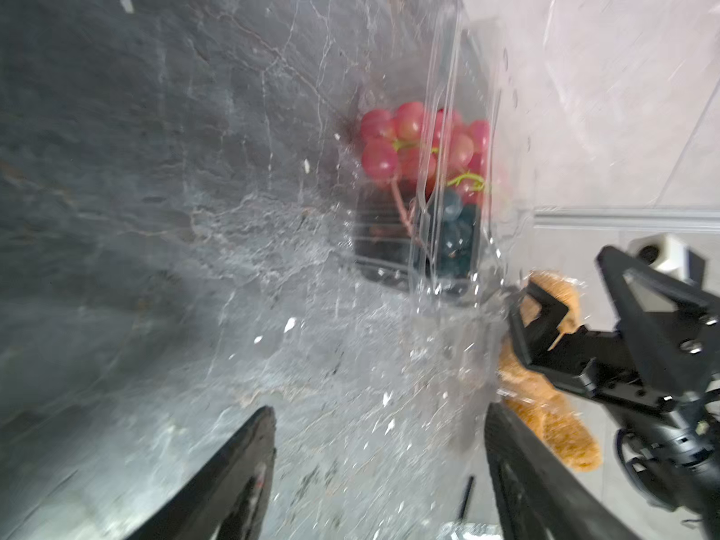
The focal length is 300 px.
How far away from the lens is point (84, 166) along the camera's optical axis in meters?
0.09

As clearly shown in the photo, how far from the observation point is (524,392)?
0.47 m

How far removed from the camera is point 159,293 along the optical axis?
0.334ft

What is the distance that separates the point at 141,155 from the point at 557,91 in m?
0.45

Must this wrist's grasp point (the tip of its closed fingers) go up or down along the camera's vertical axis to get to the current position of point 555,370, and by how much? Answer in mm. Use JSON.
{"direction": "down", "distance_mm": 28}

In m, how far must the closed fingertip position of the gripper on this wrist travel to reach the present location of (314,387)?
0.07

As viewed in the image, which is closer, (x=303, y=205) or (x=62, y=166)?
(x=62, y=166)

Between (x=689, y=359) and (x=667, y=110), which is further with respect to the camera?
(x=667, y=110)

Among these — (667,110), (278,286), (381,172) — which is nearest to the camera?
(278,286)

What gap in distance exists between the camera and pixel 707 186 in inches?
17.56

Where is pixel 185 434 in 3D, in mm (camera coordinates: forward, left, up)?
(113, 60, -53)

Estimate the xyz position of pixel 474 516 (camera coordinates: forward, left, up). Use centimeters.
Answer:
(44.1, -16.8, -33.6)

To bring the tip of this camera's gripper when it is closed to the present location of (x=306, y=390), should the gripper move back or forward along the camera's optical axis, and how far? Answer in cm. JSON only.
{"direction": "forward", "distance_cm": 6.0}

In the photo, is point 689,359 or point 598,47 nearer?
point 689,359

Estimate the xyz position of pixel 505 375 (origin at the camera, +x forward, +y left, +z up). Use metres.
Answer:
(0.447, -0.222, -0.148)

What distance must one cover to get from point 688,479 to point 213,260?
30.8 centimetres

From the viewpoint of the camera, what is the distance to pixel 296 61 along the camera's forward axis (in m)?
0.13

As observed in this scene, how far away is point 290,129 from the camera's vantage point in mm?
133

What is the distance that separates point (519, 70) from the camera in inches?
13.52

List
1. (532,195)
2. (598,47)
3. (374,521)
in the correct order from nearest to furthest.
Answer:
1. (374,521)
2. (598,47)
3. (532,195)

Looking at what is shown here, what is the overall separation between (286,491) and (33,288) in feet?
0.42

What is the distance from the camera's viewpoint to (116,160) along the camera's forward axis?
90mm

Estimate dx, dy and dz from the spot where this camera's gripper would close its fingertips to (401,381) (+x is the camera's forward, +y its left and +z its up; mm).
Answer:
(140, -26, -34)

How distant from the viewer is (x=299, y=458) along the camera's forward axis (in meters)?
0.16

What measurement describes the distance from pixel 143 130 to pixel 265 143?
4.2 cm

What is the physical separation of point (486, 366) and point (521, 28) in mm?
402

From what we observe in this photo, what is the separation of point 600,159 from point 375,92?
0.48m
